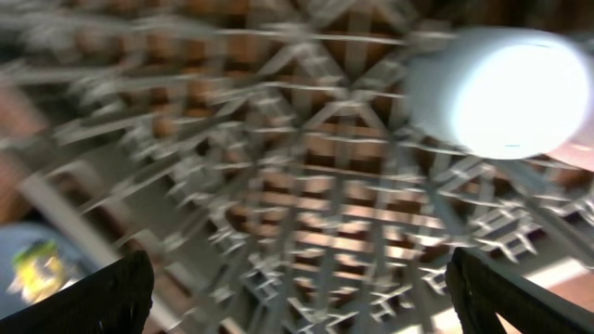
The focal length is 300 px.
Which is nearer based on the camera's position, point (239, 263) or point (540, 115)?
point (540, 115)

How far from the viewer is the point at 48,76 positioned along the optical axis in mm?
269

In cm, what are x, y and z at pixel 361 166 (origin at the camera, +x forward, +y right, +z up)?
(26.1, 5.8, -0.1)

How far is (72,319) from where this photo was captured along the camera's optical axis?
0.06 metres

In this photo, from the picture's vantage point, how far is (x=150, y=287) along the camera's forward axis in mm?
95

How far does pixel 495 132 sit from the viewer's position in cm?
13.5

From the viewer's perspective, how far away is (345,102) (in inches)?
9.39

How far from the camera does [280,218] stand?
292 mm

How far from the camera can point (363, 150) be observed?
254 mm

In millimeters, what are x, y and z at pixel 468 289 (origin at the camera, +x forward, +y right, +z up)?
(85, 49, -35)

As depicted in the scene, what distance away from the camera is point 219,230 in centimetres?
30.6

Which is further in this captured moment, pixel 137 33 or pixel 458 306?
pixel 137 33

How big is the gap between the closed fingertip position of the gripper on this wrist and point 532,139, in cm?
12.0

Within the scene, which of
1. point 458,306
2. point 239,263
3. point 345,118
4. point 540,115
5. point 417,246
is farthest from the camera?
point 239,263

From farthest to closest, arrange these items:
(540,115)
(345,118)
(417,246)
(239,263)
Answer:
1. (239,263)
2. (417,246)
3. (345,118)
4. (540,115)

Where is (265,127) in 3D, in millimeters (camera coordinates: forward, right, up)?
(258, -24, 32)

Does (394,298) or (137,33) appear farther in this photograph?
(394,298)

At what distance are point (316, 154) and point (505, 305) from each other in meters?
0.20

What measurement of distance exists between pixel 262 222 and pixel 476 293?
231 millimetres

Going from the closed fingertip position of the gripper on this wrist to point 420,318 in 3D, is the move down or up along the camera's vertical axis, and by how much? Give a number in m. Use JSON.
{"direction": "down", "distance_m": 0.084}

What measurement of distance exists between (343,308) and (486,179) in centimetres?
18.3

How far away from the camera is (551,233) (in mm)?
199

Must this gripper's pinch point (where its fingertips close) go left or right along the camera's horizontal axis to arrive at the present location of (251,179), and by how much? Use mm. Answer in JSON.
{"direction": "left", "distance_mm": 40}

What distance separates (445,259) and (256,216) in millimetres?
178

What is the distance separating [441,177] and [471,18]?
11.7 cm

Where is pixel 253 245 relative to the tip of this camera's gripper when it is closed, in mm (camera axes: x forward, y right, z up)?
(210, -41, -46)

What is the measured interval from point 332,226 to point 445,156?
11.5 centimetres
